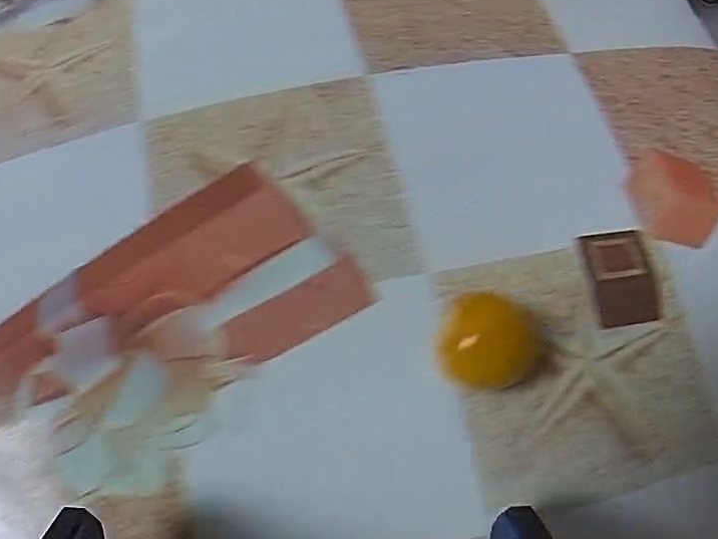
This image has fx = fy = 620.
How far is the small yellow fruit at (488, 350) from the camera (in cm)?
13.2
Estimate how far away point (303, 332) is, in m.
0.15
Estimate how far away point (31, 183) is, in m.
0.16
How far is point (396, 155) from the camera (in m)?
0.16
